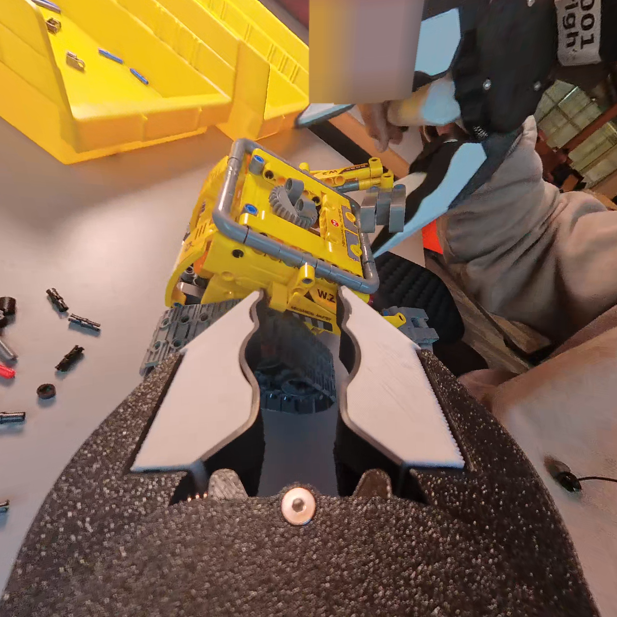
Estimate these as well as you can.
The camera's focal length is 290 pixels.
Q1. Estimate the distance that separates the spot at [110, 285] and the spot at [603, 330]. [millimeters] Return JSON.
A1. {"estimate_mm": 427}

Q2. The spot at [559, 319] vs the spot at [549, 432], which is nearer the lens? Return JSON.
A2. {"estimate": "spot at [549, 432]"}

Q3. distance camera the spot at [199, 141]
[millimeters] Return JSON.
A3. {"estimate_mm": 361}

Q4. Work out how far the spot at [603, 330] is from the camera's viewpoint. [millimeters] Return JSON.
A4. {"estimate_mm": 278}

